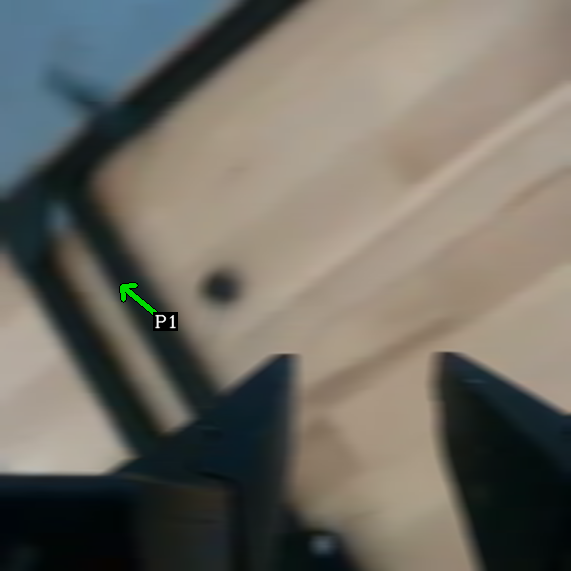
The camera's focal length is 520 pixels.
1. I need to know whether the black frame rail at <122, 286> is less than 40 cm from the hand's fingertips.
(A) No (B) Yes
(B) Yes
